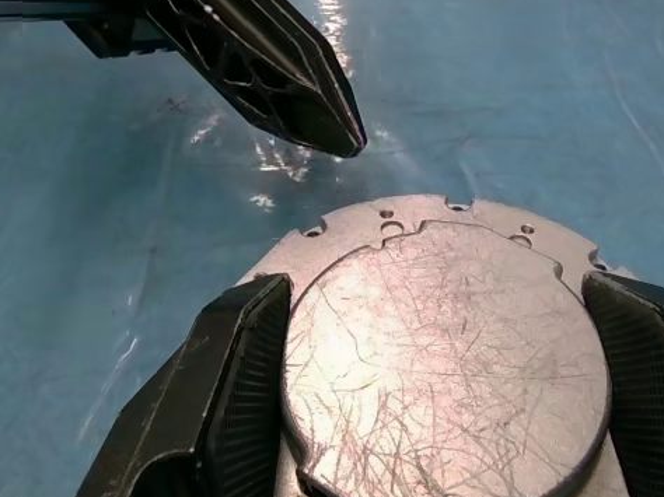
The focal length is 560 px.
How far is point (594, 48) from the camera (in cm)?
23.0
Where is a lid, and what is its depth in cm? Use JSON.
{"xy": [444, 370], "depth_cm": 8.3}
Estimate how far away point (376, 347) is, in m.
0.087
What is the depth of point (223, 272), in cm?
14.9
